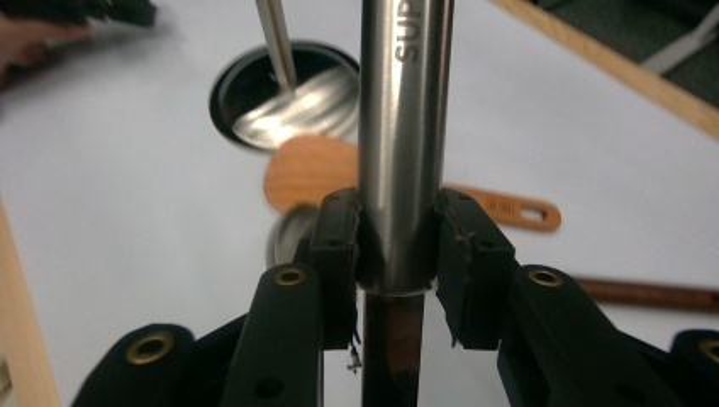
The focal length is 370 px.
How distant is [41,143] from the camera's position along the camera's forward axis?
0.318m

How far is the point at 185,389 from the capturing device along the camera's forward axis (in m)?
0.056

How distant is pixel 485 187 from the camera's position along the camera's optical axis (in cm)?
29.1

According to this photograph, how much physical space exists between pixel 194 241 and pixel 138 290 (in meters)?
0.048

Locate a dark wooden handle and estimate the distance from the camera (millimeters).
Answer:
(645, 294), 230 millimeters

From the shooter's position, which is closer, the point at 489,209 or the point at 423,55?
the point at 423,55

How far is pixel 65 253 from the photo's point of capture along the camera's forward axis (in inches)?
10.47

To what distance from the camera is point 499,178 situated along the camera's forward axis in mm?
294

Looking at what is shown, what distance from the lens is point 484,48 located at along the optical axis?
37.5cm

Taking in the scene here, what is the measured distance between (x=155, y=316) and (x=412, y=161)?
22.8 cm

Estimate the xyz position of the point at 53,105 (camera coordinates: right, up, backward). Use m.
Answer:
(-0.285, 0.090, -0.341)

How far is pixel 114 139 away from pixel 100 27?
0.171 m

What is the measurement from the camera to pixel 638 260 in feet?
0.850

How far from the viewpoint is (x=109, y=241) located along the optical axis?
0.270 m

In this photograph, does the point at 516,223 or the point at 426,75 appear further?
the point at 516,223

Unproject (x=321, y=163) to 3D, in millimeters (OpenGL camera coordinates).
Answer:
(-30, 31, -294)

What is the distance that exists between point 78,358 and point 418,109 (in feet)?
0.871

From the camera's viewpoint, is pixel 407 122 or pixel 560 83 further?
pixel 560 83
